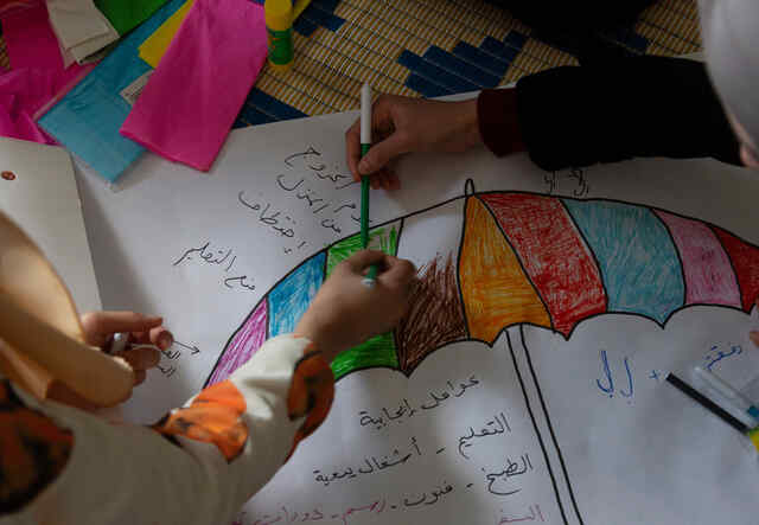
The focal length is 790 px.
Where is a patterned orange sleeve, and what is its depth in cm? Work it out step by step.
Position in the image: (230, 409)
Edges: (157, 430), (332, 385)
Size in the image = √((332 - 157)² + (430 - 385)²) = 181 px
Actual size ≈ 12.8 cm
Depth = focal length · actual size / size in the image = 790 · 12.8 / 181 = 55.9 cm
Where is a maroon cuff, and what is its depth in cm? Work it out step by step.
Position in the image: (499, 121)
Edges: (492, 89), (506, 154)
Size in the image = √((506 - 492)² + (154 - 89)²) = 66 px
Actual size ≈ 6.0 cm
Depth = focal length · actual size / size in the image = 790 · 6.0 / 66 = 71.8 cm
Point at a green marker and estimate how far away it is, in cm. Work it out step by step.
Position in the image: (365, 179)
Edges: (365, 84), (368, 286)
Size in the image = √((368 - 365)² + (286 - 84)²) = 202 px
Actual size ≈ 18.2 cm
Depth = focal length · actual size / size in the image = 790 · 18.2 / 202 = 71.2 cm
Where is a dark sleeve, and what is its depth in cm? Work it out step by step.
Position in the image: (611, 114)
Edges: (480, 116), (722, 111)
Size in the image = √((722 - 480)² + (116 - 111)²) = 242 px
Actual size ≈ 21.3 cm
Depth = focal length · actual size / size in the image = 790 · 21.3 / 242 = 69.5 cm
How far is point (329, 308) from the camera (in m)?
0.631
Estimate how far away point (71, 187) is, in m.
0.704
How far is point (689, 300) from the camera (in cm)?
69.0
